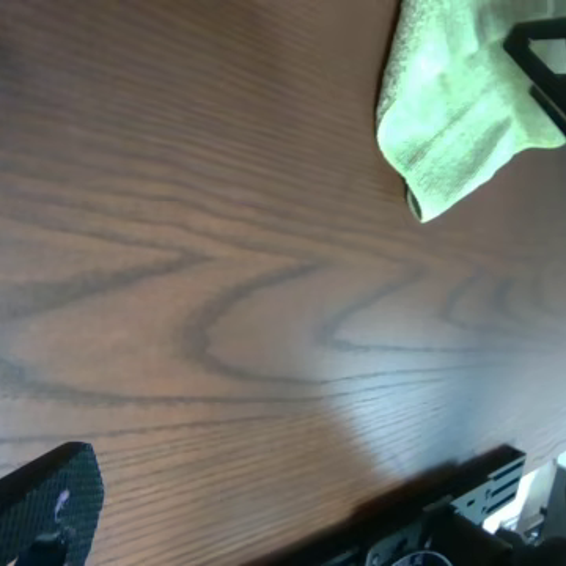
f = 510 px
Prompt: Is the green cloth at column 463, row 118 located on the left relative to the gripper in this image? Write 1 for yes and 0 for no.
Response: 0

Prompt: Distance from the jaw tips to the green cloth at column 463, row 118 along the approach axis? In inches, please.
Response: 12.2 in.

